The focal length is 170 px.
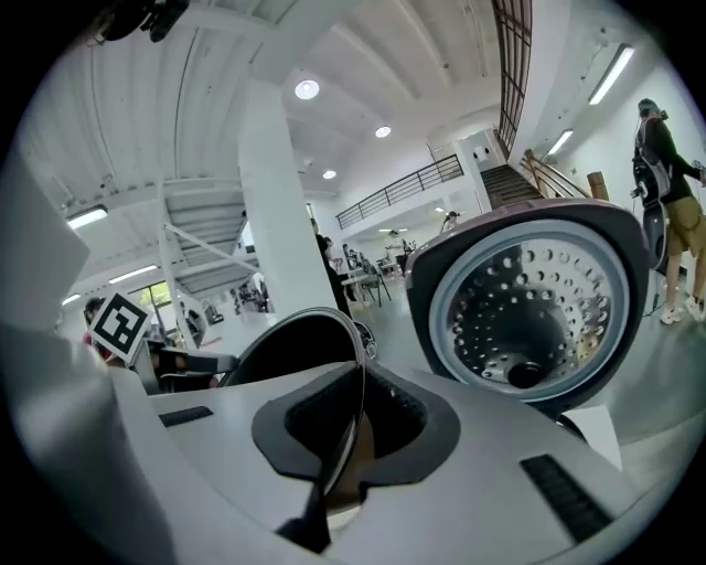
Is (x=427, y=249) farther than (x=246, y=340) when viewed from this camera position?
No

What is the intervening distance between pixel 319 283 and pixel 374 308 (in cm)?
248.1

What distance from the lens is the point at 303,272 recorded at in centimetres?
75.1

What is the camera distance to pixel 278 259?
672mm

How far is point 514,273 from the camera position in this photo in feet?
0.399

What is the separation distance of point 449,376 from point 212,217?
1499 millimetres

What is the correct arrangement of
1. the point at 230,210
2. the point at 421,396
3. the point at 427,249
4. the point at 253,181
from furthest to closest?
the point at 230,210
the point at 253,181
the point at 427,249
the point at 421,396

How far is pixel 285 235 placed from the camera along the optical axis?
701 millimetres

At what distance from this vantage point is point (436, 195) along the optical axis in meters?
4.682

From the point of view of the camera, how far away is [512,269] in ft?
0.400

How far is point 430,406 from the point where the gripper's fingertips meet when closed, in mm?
62

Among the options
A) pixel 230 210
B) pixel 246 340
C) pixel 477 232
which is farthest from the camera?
pixel 230 210

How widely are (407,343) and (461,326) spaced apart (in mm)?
1817

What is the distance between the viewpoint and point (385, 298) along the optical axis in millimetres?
3558

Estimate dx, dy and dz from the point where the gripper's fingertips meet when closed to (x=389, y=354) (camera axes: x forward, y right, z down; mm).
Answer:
(1596, 312, 757)

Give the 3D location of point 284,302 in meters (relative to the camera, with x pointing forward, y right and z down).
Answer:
(0.699, -0.348, 0.101)

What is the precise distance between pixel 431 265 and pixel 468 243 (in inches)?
1.57

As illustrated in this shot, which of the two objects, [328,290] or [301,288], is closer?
[301,288]

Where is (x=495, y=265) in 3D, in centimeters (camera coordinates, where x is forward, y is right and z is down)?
(13.0, 12.4, -1.4)

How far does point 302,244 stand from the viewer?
758 millimetres

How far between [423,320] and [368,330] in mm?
1427

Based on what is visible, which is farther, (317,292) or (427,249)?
(317,292)

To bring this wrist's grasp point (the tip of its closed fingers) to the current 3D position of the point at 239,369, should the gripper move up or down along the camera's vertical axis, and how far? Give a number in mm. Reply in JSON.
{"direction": "down", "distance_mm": 71}

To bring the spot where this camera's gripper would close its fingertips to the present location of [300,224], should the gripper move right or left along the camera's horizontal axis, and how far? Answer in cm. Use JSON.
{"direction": "left", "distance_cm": 29.1}

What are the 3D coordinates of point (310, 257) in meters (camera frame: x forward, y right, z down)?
(0.782, -0.249, -0.110)

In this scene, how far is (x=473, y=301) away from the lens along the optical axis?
156 millimetres

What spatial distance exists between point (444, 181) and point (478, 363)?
5.892 m
